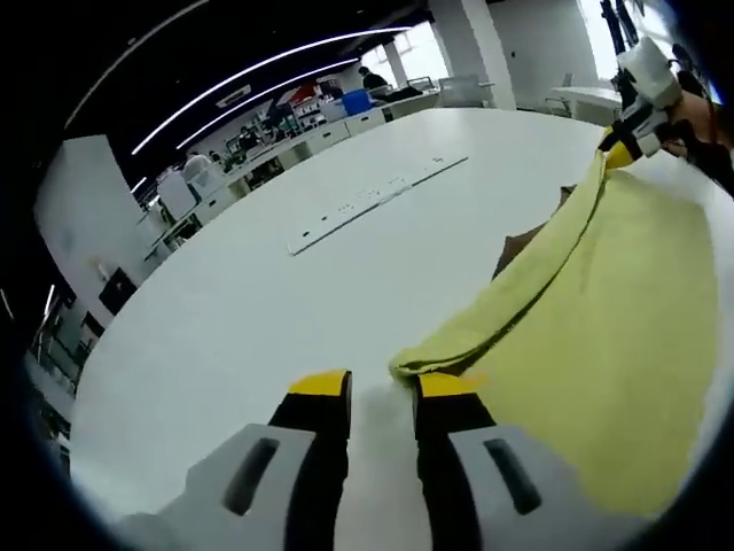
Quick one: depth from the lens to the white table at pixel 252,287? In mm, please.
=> 263 millimeters
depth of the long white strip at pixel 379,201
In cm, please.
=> 31.2 centimeters
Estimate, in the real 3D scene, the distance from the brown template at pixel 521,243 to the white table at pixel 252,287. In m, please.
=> 0.285 meters
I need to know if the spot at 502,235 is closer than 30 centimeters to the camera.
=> yes
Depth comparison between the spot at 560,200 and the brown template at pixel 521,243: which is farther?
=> the spot at 560,200
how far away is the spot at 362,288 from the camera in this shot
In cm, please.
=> 20.2 centimeters
